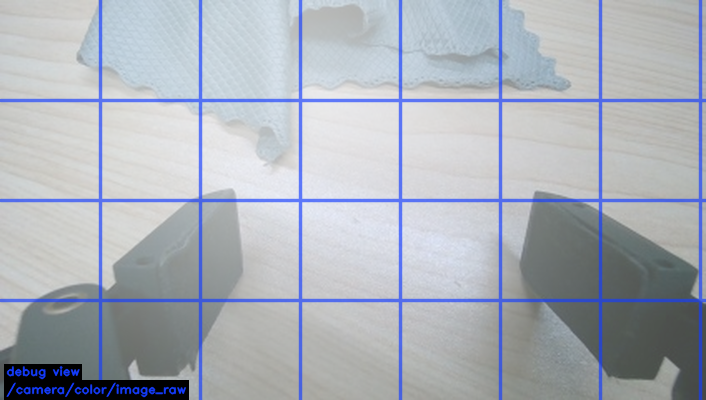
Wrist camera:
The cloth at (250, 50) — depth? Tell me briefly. Looks like 125 mm.
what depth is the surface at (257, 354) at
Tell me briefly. Depth: 90 mm.
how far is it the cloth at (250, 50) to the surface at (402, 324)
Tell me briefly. 102 mm
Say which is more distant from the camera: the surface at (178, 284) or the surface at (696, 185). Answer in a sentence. I think the surface at (696, 185).
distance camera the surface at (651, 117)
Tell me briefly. 126 mm.
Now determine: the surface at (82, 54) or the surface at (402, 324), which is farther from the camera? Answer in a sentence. I'd go with the surface at (82, 54).
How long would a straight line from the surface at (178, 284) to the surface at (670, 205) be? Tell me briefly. Roughly 137 mm in a straight line.
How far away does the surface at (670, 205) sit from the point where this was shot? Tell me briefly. Roughly 110 mm.
